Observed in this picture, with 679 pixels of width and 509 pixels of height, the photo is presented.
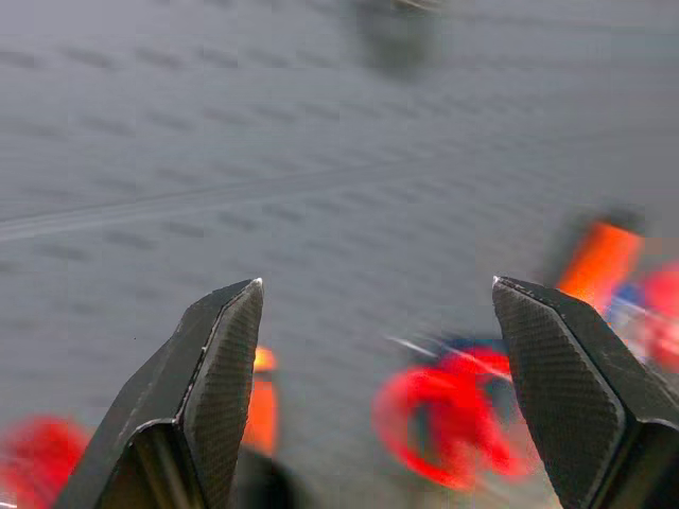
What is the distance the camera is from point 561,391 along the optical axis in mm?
75

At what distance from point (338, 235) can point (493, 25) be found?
17.5 cm

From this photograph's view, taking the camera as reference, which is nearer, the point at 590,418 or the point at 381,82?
the point at 590,418

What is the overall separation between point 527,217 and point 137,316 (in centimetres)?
29.4

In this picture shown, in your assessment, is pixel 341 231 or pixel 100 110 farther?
pixel 341 231

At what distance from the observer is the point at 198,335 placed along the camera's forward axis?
75mm

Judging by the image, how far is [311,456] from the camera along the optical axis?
0.947 ft

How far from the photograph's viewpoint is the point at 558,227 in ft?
1.190

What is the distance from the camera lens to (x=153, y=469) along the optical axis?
0.060 metres

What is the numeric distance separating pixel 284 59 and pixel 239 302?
16.6 centimetres

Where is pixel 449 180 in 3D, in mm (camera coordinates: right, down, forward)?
(77, -53, 288)

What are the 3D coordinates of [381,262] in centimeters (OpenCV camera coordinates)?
(2.9, 0.3, 27.7)

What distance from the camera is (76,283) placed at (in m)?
0.194

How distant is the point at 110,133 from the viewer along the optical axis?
0.184 metres

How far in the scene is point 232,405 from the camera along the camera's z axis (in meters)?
0.081

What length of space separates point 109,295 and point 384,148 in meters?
0.172

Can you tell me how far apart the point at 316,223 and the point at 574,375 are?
0.614 feet

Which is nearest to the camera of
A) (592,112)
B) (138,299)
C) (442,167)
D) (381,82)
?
(138,299)

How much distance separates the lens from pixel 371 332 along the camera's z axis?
0.288 m

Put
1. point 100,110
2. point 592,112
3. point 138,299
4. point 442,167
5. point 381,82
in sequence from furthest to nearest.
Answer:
point 592,112, point 442,167, point 381,82, point 138,299, point 100,110

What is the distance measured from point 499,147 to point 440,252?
0.290 feet

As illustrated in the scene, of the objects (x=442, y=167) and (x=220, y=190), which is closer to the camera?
(x=220, y=190)

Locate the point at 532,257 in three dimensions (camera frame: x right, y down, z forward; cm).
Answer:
(16.6, 0.0, 35.4)
